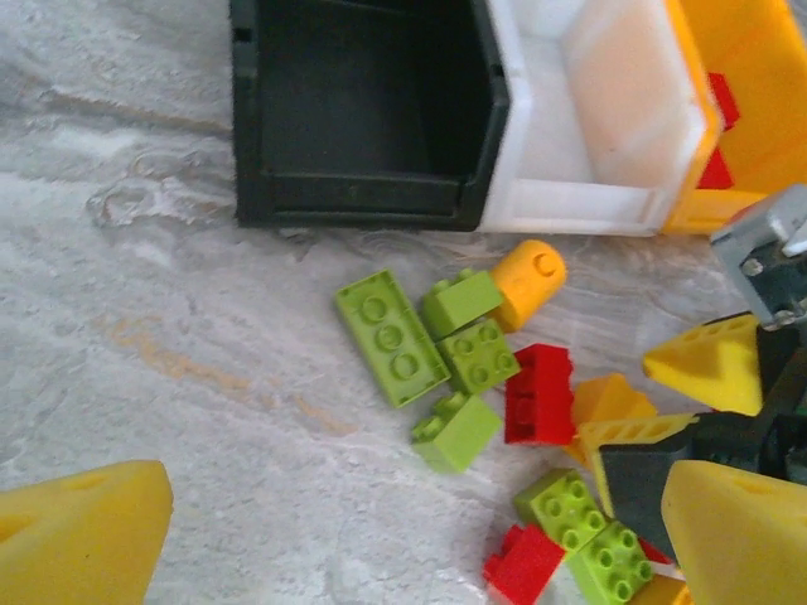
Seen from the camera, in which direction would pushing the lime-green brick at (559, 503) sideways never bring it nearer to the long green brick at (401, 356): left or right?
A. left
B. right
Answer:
B.
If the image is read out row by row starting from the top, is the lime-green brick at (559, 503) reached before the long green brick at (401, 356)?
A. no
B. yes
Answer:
A.
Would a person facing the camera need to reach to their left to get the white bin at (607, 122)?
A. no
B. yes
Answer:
B.
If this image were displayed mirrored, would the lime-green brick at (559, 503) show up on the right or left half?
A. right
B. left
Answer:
B.
